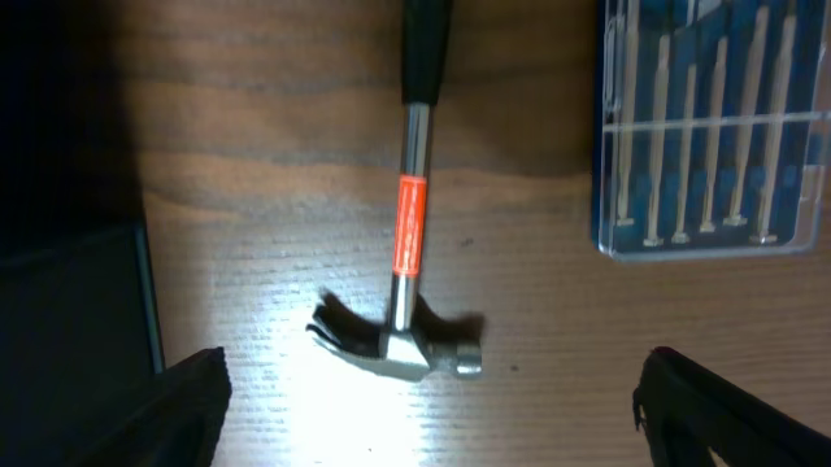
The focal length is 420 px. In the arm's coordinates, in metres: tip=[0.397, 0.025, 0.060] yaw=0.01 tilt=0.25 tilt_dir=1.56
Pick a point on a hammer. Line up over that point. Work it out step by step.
Hammer: at (391, 349)
Going straight down, the gripper lands at: (411, 298)
Gap right in the picture ≈ -0.008 m
Gap up in the picture ≈ -0.019 m
Picture right, in the arm's axes = (cos(yaw), sin(yaw)) = (cos(0.01), sin(0.01)) = (1.000, 0.010)
Picture up, in the arm's axes = (-sin(yaw), cos(yaw)) = (-0.010, 1.000)
Move = gap right * picture right + gap up * picture up = -0.008 * (1.000, 0.010) + (-0.019) * (-0.010, 1.000) = (-0.008, -0.019) m
New position = tip + move = (0.397, 0.025) + (-0.008, -0.019) = (0.389, 0.006) m
Length of the move = sqrt((-0.008)^2 + (-0.019)^2) = 0.021 m
Lined up before moving (within 0.02 m)? 0.021 >= 0.02, so no
